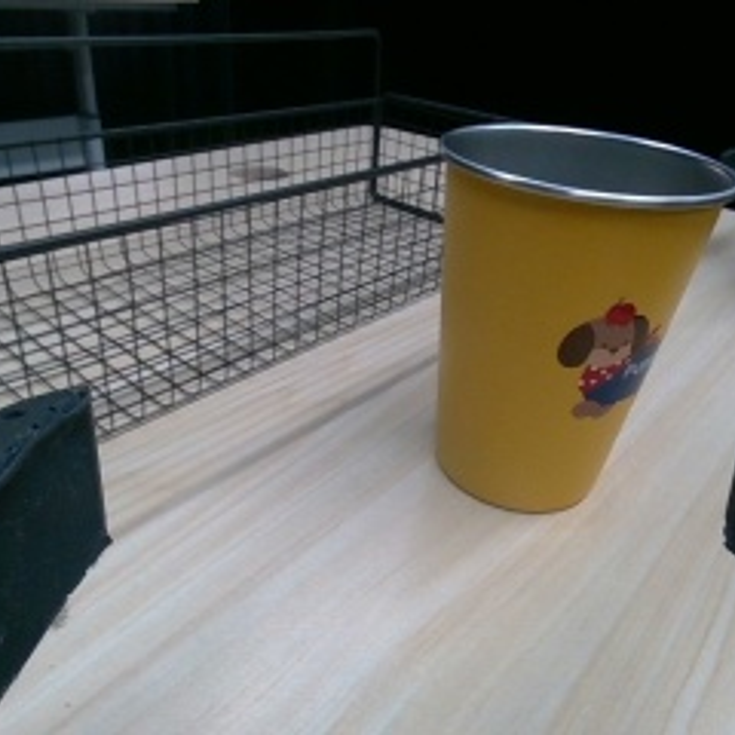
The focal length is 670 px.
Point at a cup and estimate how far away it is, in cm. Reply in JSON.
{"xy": [583, 206], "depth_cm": 16.1}
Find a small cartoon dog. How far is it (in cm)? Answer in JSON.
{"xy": [610, 344], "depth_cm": 18.4}
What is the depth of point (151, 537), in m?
0.205
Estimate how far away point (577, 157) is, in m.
0.229
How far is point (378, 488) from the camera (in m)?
0.230
